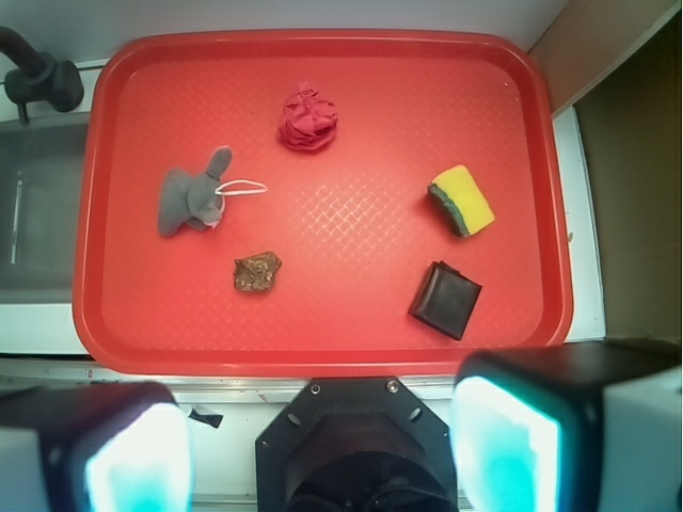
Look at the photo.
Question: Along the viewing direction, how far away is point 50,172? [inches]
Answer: 12.1 inches

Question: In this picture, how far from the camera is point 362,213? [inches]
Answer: 11.7 inches

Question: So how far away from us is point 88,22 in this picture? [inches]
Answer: 11.3 inches

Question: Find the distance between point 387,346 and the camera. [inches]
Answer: 11.2 inches

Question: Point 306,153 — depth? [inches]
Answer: 11.9 inches

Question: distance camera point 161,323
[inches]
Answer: 11.4 inches

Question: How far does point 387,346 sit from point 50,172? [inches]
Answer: 13.4 inches

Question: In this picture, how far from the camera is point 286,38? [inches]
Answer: 11.8 inches

